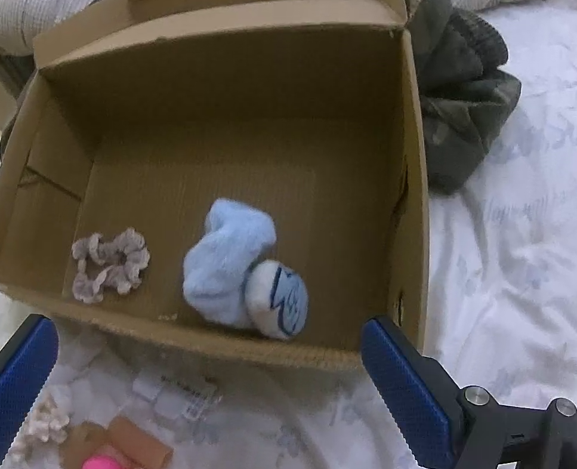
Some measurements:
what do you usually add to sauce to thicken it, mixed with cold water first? Cornstarch
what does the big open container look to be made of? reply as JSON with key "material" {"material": "cardboard"}
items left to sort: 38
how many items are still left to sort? 38 items
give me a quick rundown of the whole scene An open brown box sits on a pale, lightly patterned cloth, with a greyish scrunchie and a soft light blue bundle inside next to a rounded white and blue item. A dark garment lies by the box's upper right, and a few small items, including something pink, are at the lower left. Blue gripper fingers show at the bottom edges.
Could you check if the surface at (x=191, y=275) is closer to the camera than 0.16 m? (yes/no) No
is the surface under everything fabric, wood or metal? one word Fabric
